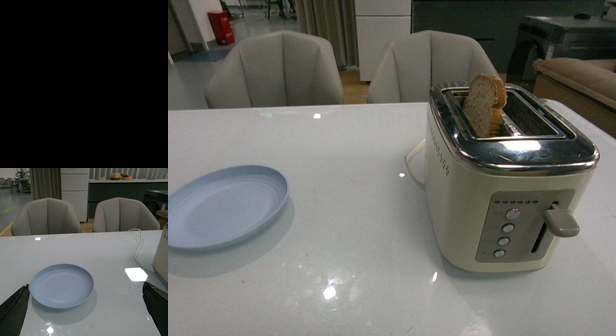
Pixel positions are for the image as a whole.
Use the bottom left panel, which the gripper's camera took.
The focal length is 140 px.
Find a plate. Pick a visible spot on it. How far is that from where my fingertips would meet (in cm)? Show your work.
Where the fingertips would meet: pixel (81, 283), depth ≈ 10.2 cm
Plate: pixel (61, 286), depth ≈ 45.6 cm
Ahead = object depth - fingertip depth = 45.6 - 10.2 = 35.4 cm
Right of the fingertips ≈ -3.4 cm
Down from the fingertips ≈ 8.3 cm
Total distance = sqrt(ahead^2 + right^2 + down^2) = sqrt(35.4^2 + (-3.4)^2 + 8.3^2) = 36.5 cm
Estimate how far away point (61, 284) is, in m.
0.464
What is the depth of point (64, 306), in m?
0.391
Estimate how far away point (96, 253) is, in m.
0.638
